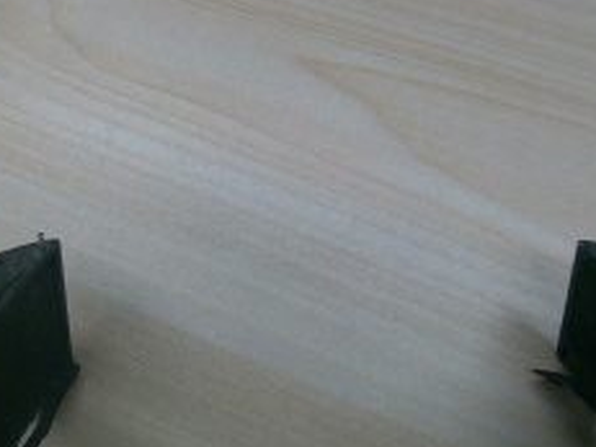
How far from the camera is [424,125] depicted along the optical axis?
12.6 centimetres

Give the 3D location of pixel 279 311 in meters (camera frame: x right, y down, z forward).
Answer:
(-0.003, 0.016, 0.103)

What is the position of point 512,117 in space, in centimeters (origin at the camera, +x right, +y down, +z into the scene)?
(4.7, -2.4, 12.8)

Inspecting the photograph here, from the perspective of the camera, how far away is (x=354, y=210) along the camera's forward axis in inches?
4.50

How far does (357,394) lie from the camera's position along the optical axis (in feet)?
0.32

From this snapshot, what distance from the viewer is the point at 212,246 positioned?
10.9cm

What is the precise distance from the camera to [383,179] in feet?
0.39

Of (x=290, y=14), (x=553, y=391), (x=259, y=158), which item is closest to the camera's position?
(x=553, y=391)

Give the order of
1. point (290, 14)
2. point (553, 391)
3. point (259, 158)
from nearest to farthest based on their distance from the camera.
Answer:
point (553, 391) < point (259, 158) < point (290, 14)

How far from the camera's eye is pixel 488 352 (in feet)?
0.33

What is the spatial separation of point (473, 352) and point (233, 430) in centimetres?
4.4

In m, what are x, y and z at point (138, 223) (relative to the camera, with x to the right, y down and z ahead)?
(-0.032, 0.000, 0.110)

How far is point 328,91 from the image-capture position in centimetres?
12.9

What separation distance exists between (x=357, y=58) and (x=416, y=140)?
0.087 ft

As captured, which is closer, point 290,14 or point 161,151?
point 161,151

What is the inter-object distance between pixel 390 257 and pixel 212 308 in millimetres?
36

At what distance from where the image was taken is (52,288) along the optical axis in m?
0.08

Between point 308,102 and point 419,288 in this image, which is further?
point 308,102

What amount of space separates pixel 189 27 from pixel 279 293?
0.240 feet

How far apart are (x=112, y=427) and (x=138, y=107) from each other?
69mm

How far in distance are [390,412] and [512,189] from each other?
53 mm

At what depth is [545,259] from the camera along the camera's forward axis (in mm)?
111
